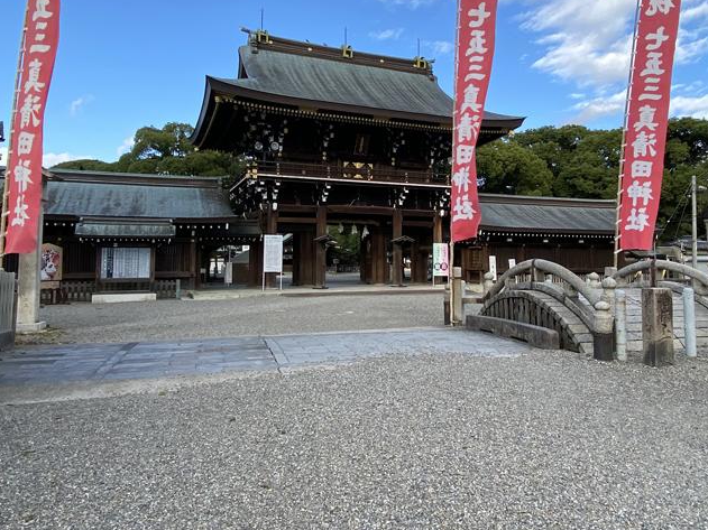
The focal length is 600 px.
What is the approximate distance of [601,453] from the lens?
4.22 m

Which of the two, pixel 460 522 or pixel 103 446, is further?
pixel 103 446

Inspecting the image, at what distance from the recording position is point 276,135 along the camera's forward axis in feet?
74.4

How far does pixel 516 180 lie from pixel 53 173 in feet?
92.8

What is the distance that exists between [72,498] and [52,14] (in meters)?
8.29

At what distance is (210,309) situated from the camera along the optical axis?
1642 cm

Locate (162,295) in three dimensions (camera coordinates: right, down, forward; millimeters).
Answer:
(-6543, 959, 21123)

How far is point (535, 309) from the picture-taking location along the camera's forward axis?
9185 millimetres

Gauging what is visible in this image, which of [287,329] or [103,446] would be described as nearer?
[103,446]

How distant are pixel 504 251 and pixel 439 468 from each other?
2337 cm

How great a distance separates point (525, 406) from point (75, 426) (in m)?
3.83

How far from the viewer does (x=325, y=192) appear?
2271 cm

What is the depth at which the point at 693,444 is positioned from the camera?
442 cm

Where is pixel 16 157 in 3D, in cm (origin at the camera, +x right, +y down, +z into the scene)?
(-502, -165, 912)

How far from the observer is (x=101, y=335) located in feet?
36.9

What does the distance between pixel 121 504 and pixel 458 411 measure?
2.87 m

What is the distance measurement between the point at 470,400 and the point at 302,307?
36.0 feet

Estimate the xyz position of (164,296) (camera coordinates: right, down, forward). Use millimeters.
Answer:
(-6441, 994, 21042)

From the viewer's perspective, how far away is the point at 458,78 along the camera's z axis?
34.3ft

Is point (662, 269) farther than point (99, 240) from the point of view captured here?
No

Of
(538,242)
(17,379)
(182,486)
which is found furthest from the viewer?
(538,242)

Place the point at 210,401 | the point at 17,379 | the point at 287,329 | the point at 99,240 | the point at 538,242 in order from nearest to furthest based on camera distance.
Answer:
1. the point at 210,401
2. the point at 17,379
3. the point at 287,329
4. the point at 99,240
5. the point at 538,242

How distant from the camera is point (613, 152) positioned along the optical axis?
4115 cm
